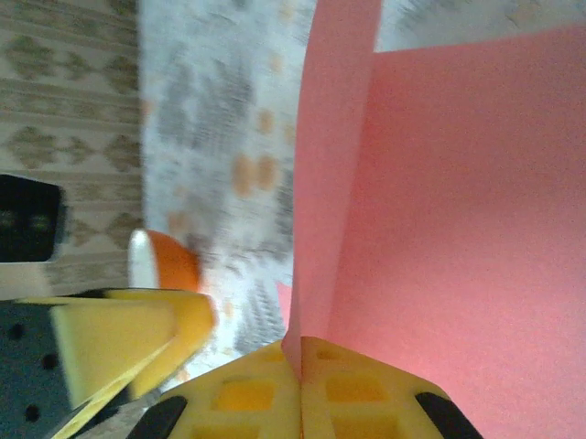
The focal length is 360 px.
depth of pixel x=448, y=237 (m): 0.156
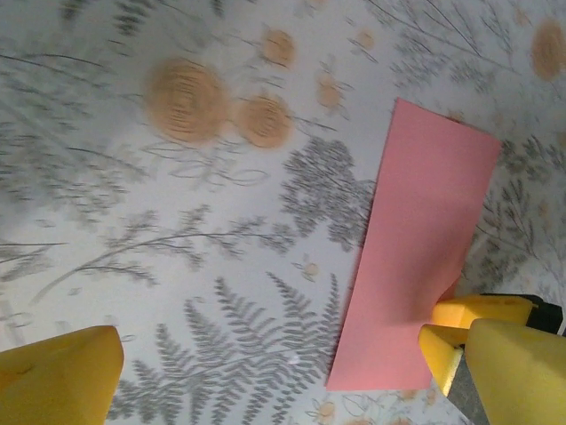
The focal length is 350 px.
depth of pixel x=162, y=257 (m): 0.174
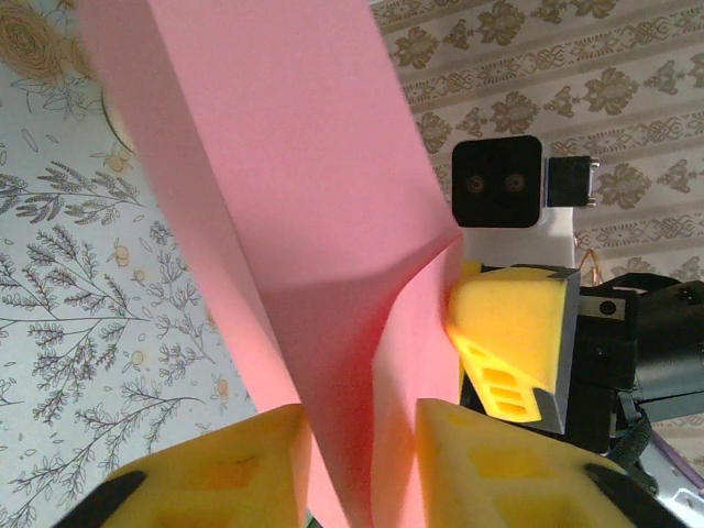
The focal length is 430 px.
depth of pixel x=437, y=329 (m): 0.119
